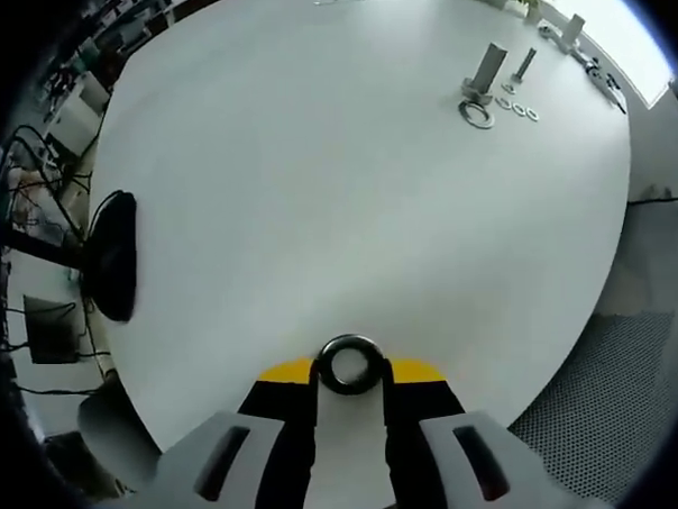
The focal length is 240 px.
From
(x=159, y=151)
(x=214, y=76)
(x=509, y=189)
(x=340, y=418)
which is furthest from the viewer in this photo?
(x=214, y=76)

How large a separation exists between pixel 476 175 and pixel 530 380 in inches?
6.19

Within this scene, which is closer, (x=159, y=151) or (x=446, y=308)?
(x=446, y=308)

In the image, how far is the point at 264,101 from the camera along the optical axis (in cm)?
17.2

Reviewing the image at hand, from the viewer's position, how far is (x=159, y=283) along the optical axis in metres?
0.14

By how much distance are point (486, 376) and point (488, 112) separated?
0.22m

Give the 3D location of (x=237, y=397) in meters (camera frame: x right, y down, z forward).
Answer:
(-0.065, 0.090, 0.121)

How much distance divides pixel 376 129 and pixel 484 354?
172 mm

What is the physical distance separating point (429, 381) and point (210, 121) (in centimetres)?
24.9

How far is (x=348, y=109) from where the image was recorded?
0.16 metres

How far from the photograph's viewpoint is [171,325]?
0.13 m

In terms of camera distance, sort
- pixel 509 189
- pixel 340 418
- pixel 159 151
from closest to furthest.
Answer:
pixel 340 418 < pixel 509 189 < pixel 159 151

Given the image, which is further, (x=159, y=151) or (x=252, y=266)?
(x=159, y=151)

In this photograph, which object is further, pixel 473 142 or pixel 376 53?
pixel 376 53

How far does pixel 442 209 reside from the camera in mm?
141

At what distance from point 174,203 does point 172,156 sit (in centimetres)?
5.6

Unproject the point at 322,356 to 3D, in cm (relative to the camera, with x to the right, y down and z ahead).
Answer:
(-0.9, 5.6, 12.2)

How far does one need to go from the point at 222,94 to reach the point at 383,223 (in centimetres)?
20.9

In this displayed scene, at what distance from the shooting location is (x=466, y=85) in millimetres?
158

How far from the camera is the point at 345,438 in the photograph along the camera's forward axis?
112 mm

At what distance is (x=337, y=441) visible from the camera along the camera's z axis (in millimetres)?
112

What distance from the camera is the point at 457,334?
0.12 meters

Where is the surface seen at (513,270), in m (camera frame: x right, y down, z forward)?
(0.119, 0.011, 0.130)
